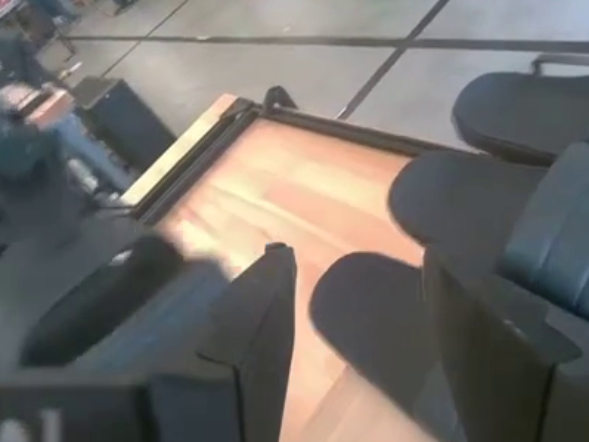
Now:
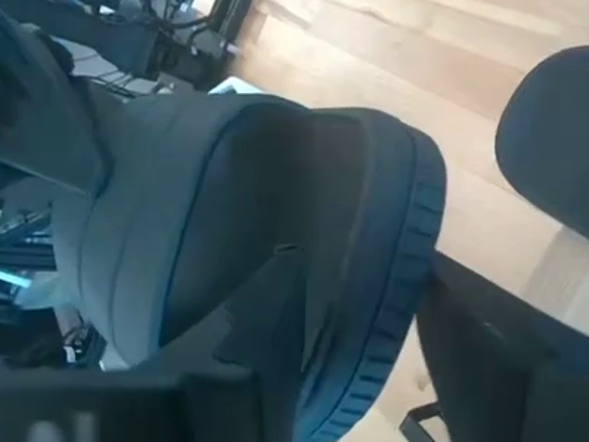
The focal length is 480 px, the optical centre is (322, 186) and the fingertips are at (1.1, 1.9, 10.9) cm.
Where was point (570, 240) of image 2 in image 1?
[350, 375]
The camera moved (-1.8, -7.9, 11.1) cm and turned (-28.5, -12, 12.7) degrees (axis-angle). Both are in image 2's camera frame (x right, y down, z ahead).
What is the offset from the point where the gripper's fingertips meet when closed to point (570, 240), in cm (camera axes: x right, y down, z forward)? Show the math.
Same point in image 1: (350, 375)
Lens distortion: small
With the camera's turn undone = (350, 375) rotated by (28.5, 12, -12.7) degrees = (464, 109)
Disparity in y = 109 - 240 = -131 px
Pixels from centre = 109 - 186 = -77 px
Depth = (focal length * move down - pixels from centre * move ahead) / disparity = (480 * (-7.9) - (-77) * 11.1) / (-131) = (-3792 - (-854.7)) / (-131) = -2937.3 / (-131) = 22.4 cm
Right of the camera = (x - centre x) * depth / focal length = (570 - 322) * 22.4 / 480 = 11.6 cm
Down from the camera = (y - centre y) * depth / focal length = (240 - 186) * 22.4 / 480 = 2.5 cm
From the fingertips = (right, down, depth) - fingertips = (11.6, 2.5, 22.4) - (1.1, 1.9, 10.9) = (10.5, 0.6, 11.5) cm
Between the fingers? no
